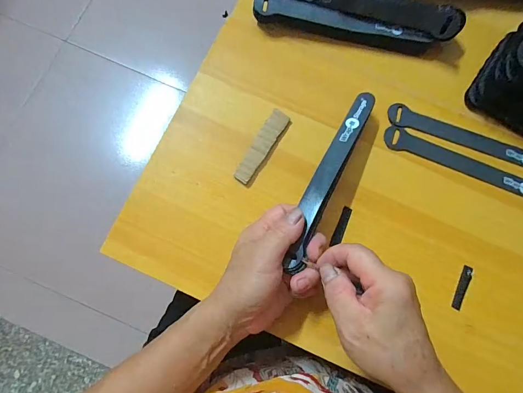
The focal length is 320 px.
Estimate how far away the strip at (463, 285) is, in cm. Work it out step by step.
Edges: (469, 266), (454, 309)
True size ≈ 4.5 cm
Size in pixels = √((469 − 454)² + (309 − 266)²) = 46 px
Distance = focal length × true size ÷ size in pixels = 320 × 4.5 ÷ 46 = 31.3 cm
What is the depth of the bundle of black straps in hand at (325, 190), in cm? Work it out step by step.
Edges: (363, 92), (285, 272)
True size ≈ 18.2 cm
Size in pixels = √((363 − 285)² + (272 − 92)²) = 196 px
Distance = focal length × true size ÷ size in pixels = 320 × 18.2 ÷ 196 = 29.7 cm
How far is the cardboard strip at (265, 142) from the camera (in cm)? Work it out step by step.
Edges: (283, 112), (238, 181)
True size ≈ 8.6 cm
Size in pixels = √((283 − 238)² + (181 − 112)²) = 82 px
Distance = focal length × true size ÷ size in pixels = 320 × 8.6 ÷ 82 = 33.6 cm
